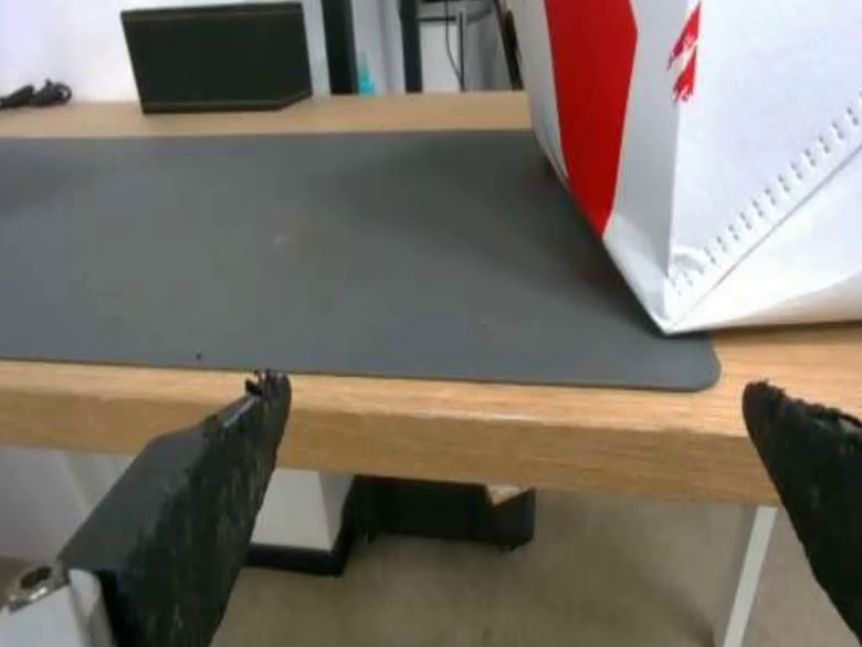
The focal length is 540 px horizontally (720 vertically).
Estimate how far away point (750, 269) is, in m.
0.21
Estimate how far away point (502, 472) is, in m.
0.20
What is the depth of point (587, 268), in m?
0.28
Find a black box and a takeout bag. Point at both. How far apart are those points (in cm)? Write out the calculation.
Black box: at (214, 55), depth ≈ 70.1 cm
Takeout bag: at (775, 160), depth ≈ 19.5 cm
Difference in the image plane ≈ 52.4 cm
Depth difference = 70.1 − 19.5 = 50.6 cm
Straight-line distance = √(difference in the image plane² + depth difference²) = √(52.4² + 50.6²) = 72.8 cm
